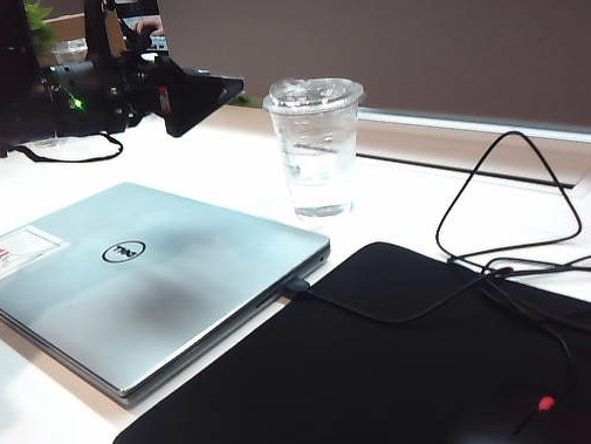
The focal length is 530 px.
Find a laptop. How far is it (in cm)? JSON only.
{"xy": [126, 281], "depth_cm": 44.4}
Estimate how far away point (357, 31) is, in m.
0.745
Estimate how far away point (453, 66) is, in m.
0.678
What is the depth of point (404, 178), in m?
0.608
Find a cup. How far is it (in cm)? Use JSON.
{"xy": [314, 110], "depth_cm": 47.5}
